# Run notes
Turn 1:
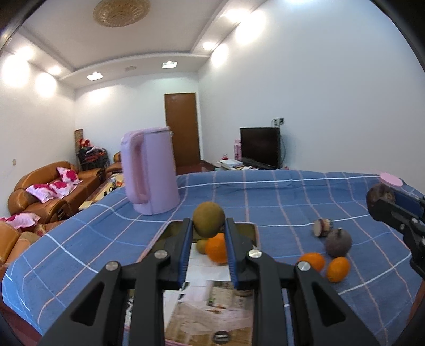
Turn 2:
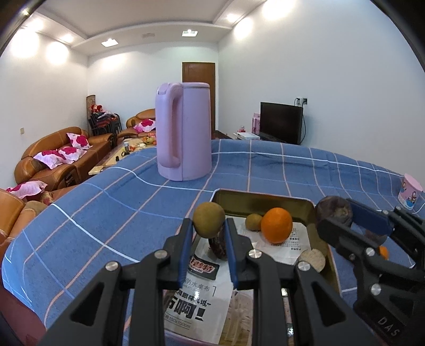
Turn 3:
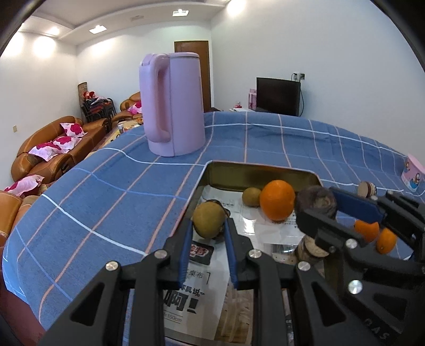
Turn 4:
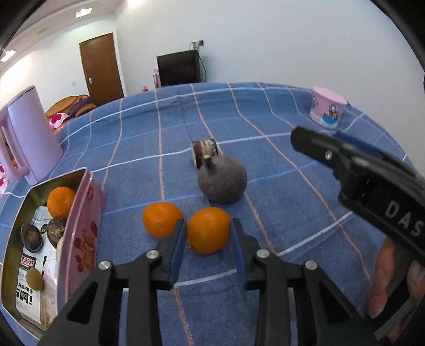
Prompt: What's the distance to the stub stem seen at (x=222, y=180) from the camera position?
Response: 0.14 meters

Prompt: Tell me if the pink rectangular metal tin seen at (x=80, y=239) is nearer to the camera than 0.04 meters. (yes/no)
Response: no

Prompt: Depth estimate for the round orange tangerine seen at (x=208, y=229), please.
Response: 0.11 meters

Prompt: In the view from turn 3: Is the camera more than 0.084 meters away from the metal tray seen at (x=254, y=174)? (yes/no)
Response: yes

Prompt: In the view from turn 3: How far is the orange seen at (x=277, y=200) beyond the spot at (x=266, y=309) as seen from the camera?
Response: 0.12 meters

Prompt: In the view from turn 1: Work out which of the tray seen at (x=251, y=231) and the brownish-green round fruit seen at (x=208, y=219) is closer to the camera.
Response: the brownish-green round fruit

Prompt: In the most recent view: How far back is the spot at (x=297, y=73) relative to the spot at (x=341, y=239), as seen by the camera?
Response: 0.67 meters

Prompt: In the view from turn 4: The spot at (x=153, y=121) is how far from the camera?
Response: 0.31 meters

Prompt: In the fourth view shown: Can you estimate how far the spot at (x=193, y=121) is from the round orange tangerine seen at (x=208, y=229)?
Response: 0.26 meters

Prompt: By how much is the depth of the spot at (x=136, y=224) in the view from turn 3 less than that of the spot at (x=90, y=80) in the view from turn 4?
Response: 2.30 meters

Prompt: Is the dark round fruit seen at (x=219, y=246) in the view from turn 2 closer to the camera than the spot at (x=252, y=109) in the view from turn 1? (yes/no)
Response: yes

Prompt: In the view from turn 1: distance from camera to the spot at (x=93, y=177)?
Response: 2.45 meters

